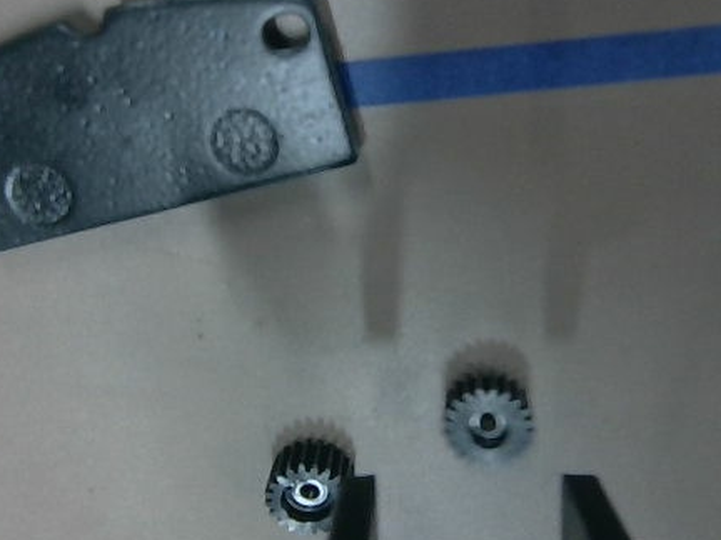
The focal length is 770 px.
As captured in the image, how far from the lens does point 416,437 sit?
19.7cm

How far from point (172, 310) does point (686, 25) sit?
0.13 meters

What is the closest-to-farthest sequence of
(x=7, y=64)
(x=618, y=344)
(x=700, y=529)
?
1. (x=7, y=64)
2. (x=618, y=344)
3. (x=700, y=529)

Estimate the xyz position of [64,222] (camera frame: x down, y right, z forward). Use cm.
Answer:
(-1.0, -6.3, 16.9)

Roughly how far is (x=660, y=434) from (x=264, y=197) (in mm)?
114

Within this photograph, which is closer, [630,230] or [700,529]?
[630,230]

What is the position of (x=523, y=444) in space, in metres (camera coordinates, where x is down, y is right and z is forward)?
(0.044, 0.041, 0.194)

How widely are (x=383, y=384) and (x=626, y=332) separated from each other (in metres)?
0.06

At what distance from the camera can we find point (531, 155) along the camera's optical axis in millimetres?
166

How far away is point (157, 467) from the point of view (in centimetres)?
20.5

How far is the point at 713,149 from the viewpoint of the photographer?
16.3cm

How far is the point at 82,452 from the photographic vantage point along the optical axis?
0.672ft

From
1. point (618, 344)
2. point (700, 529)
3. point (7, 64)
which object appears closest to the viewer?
point (7, 64)

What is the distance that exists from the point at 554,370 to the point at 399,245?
0.164ft

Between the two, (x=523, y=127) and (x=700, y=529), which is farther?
(x=700, y=529)

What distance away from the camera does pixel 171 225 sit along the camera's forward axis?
7.01 inches

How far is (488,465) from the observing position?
0.653 feet

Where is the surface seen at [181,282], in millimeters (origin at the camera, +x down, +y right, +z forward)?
(3, -42, 184)

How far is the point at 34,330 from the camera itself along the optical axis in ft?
0.63

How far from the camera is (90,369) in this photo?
0.20m

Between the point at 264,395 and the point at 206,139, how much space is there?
68 millimetres

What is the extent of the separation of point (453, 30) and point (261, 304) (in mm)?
76

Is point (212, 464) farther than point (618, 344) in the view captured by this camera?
Yes
